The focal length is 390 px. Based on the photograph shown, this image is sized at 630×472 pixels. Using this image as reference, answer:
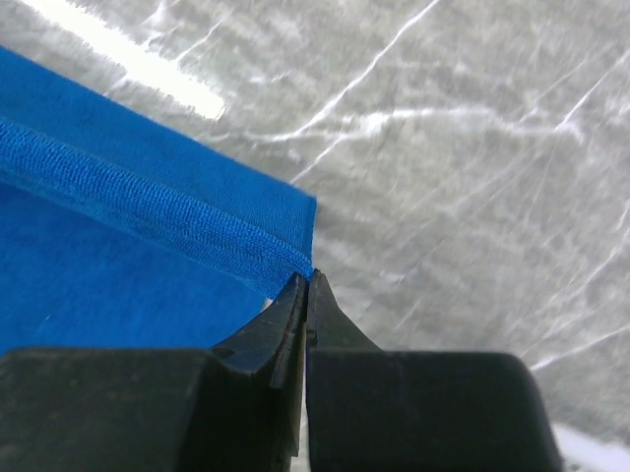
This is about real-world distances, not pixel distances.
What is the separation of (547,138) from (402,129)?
10.5 cm

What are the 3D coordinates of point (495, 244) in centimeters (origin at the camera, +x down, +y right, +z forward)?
(0.7, 12.2, 27.2)

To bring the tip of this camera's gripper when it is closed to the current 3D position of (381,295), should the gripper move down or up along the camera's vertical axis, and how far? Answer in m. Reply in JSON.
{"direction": "down", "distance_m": 0.024}

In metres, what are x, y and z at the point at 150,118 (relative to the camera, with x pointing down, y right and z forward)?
(-0.069, -0.102, 0.229)

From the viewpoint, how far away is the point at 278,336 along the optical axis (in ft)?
0.279

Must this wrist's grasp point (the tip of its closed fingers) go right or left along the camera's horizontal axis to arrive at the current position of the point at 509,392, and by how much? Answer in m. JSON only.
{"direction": "right", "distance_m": 0.021}

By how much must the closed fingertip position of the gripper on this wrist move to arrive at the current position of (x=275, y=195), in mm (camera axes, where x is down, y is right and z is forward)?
(-40, -21, 66)

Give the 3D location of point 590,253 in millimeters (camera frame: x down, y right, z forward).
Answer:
(14, 198, 284)

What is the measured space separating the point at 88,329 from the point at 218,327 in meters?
0.079

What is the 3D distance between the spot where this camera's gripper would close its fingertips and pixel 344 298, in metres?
0.119

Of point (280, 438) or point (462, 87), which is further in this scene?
point (462, 87)

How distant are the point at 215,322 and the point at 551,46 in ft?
0.932

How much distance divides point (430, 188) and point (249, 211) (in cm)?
12.4

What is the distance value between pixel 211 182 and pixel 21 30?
134 millimetres

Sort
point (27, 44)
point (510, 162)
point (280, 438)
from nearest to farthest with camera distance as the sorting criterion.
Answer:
point (280, 438), point (27, 44), point (510, 162)

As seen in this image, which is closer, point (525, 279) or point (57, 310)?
point (57, 310)

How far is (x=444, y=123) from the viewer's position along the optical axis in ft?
0.830

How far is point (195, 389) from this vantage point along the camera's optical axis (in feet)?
0.106

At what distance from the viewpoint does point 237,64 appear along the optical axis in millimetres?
230

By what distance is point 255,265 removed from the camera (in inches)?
5.89

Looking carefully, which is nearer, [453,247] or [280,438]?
[280,438]

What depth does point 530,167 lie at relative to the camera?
0.266 meters

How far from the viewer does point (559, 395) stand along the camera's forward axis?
301mm

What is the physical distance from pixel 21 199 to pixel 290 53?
0.179 meters

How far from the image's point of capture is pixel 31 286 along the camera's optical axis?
22.7 centimetres

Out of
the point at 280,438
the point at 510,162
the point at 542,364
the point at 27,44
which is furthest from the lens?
the point at 542,364

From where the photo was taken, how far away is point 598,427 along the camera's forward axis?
1.020 feet
